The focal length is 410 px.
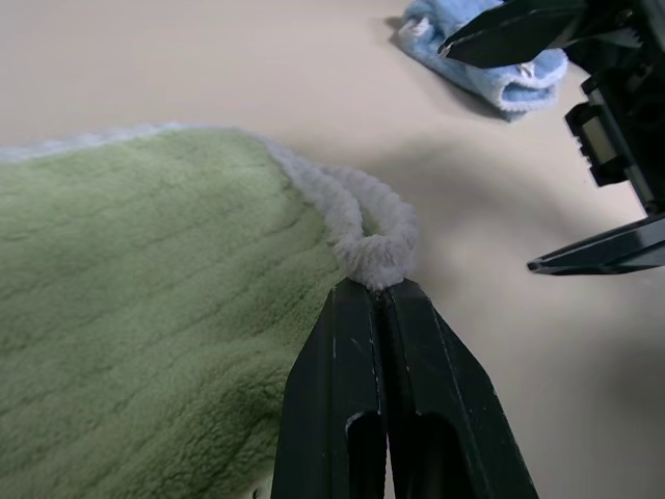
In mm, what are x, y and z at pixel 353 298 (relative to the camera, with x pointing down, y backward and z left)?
(9, -79, -4)

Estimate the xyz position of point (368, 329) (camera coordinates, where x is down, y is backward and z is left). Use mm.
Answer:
(13, -72, -6)

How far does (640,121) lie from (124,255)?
0.177 m

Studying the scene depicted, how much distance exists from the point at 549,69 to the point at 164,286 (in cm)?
40.0

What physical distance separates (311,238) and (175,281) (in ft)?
0.133

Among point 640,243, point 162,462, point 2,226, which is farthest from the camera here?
point 640,243

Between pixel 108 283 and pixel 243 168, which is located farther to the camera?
pixel 243 168

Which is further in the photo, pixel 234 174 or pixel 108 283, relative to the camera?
pixel 234 174

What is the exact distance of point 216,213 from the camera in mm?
125

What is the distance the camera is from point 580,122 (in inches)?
6.45

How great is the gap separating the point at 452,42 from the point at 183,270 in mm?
113

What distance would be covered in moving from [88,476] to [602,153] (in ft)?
0.623

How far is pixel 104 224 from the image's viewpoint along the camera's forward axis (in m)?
0.111

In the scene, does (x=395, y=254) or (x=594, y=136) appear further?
(x=594, y=136)

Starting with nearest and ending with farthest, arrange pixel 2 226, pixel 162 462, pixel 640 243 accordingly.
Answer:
pixel 162 462, pixel 2 226, pixel 640 243

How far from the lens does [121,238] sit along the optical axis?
110 mm

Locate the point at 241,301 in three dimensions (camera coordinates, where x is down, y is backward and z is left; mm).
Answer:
(13, -108, 24)

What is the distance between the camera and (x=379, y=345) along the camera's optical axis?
0.236 feet

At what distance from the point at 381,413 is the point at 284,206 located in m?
0.086

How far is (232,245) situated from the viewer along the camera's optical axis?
120mm

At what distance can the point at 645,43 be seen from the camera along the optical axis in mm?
136

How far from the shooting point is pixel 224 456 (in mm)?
74

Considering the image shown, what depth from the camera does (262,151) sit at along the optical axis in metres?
0.152
